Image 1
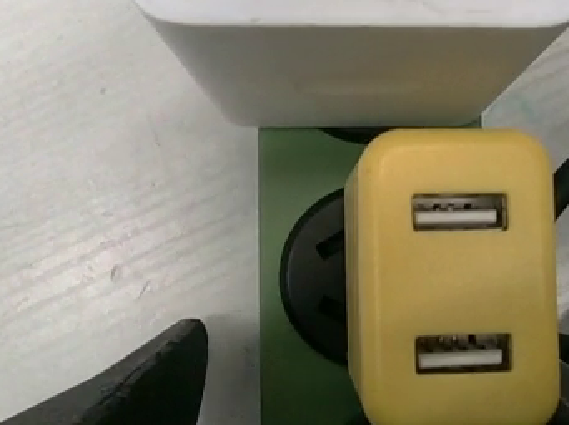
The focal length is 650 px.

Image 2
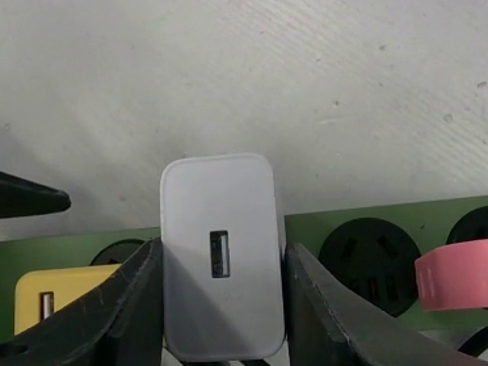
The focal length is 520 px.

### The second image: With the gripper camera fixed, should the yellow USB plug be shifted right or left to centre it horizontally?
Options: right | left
right

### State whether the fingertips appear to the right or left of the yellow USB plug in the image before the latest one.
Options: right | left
left

